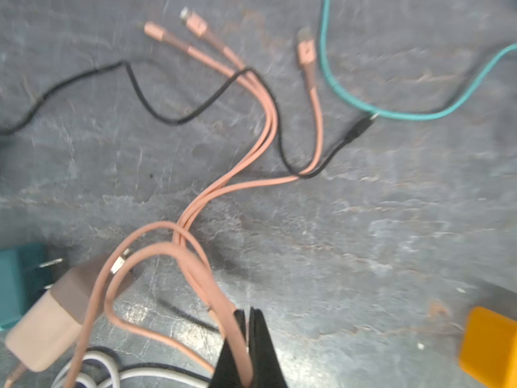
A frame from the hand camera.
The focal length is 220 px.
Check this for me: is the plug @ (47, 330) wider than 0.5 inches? yes
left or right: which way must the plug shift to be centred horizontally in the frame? right
